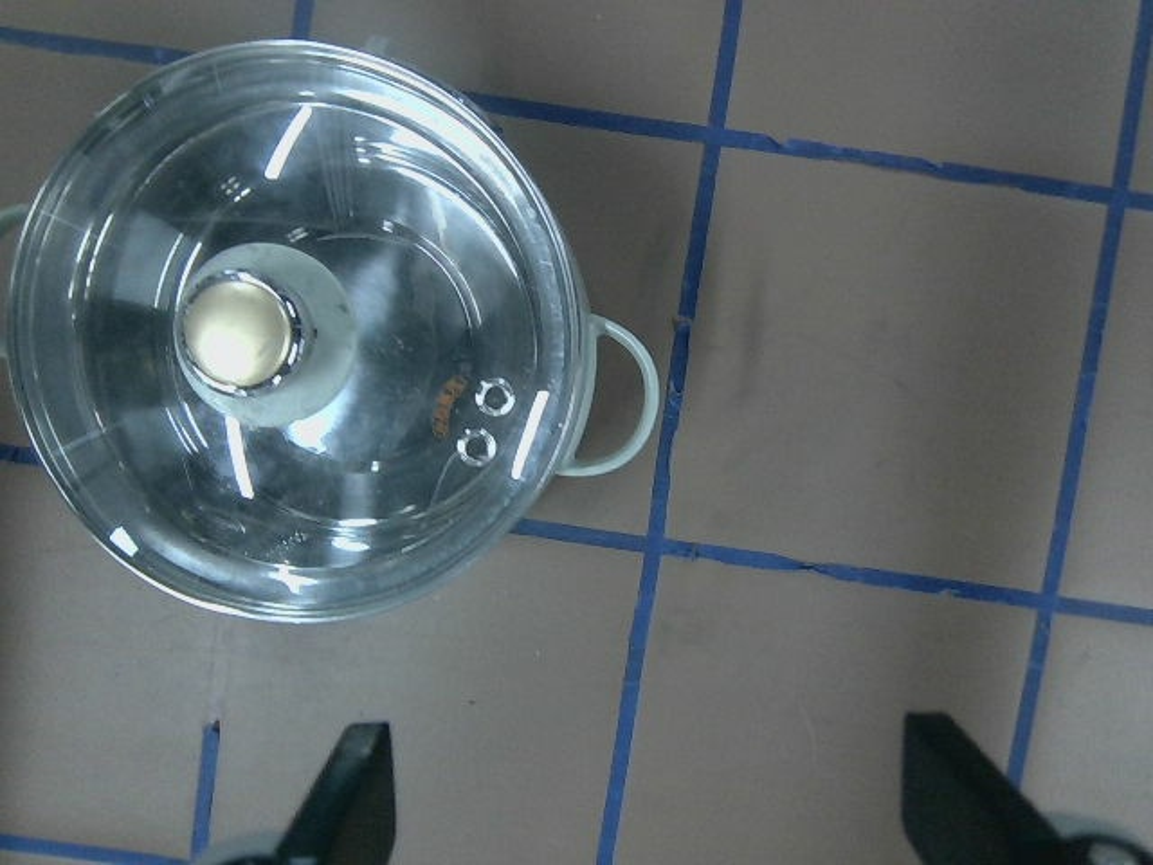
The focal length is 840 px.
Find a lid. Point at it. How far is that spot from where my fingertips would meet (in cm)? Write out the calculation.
Where the fingertips would meet: at (641, 734), depth ~ 16.0 cm
Lid: at (298, 316), depth ~ 29.4 cm
Forward = object depth - fingertip depth = 29.4 - 16.0 = 13.4 cm
Right of the fingertips ~ -11.1 cm
Down from the fingertips ~ -9.8 cm
Total distance = sqrt(forward**2 + right**2 + down**2) = sqrt(13.4**2 + (-11.1)**2 + (-9.8)**2) = 20.0 cm
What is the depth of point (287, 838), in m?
0.112
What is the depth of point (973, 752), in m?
0.128
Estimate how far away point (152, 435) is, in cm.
38.0
